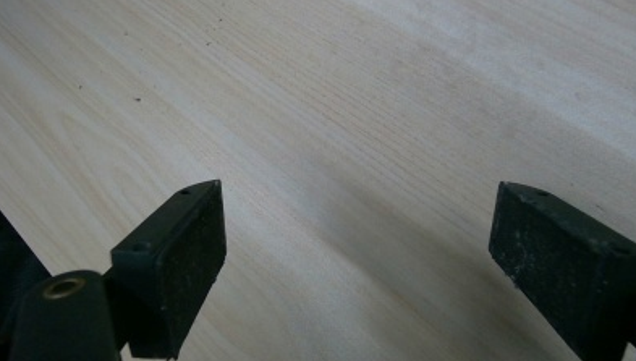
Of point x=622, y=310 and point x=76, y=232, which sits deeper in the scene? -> point x=76, y=232
